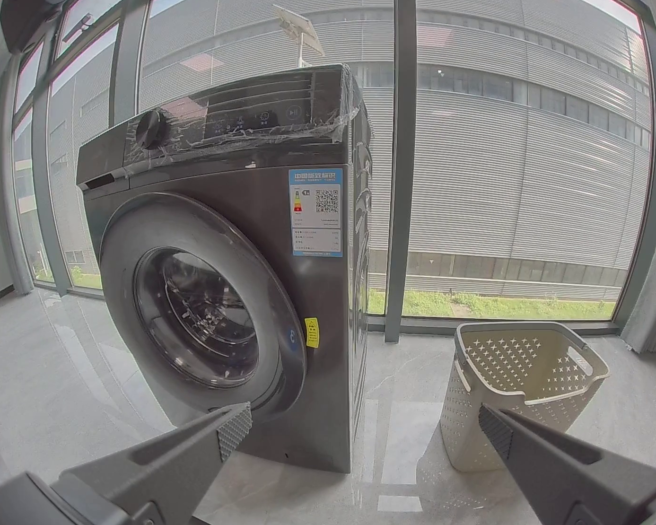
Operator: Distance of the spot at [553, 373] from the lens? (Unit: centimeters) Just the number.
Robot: 50.1
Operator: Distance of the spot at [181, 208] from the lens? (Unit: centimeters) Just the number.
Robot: 34.9
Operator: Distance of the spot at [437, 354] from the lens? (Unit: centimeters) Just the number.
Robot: 94.7
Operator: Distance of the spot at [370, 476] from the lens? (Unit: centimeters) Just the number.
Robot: 49.8
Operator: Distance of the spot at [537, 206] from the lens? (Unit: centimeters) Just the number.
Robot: 83.1
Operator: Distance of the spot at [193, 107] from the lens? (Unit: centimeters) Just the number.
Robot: 29.4
